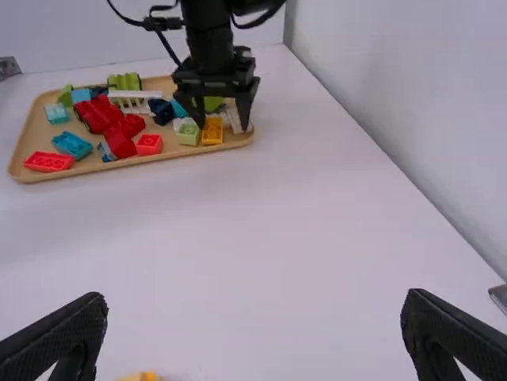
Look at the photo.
(1) Teleop check — nudging the hand 8 inches forward, would it still be short of the wooden tray located at column 202, row 152? True or false?
Solution: True.
(2) My fingers vs the wooden tray located at column 202, row 152: how far apart, left to right?
Solution: 3.4 inches to the left, roughly.
